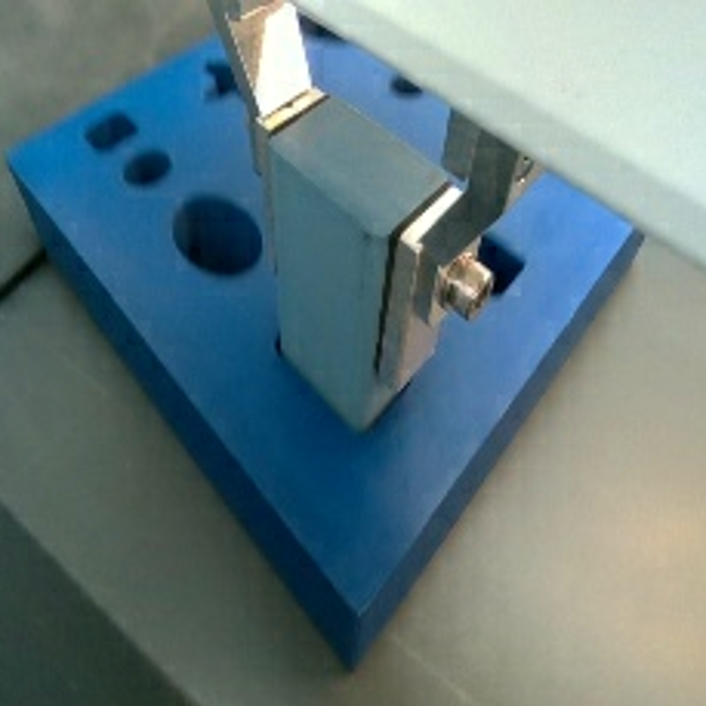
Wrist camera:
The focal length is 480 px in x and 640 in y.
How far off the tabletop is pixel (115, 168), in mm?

49 mm.

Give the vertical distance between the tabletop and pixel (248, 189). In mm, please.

49 mm.

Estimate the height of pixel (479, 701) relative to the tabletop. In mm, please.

0 mm.

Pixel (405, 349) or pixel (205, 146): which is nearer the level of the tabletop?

Pixel (205, 146).

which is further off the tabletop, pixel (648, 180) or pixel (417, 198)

Pixel (648, 180).

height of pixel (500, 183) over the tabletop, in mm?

119 mm.

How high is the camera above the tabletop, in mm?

175 mm.

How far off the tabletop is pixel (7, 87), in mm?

48 mm.

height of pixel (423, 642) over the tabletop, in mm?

0 mm.

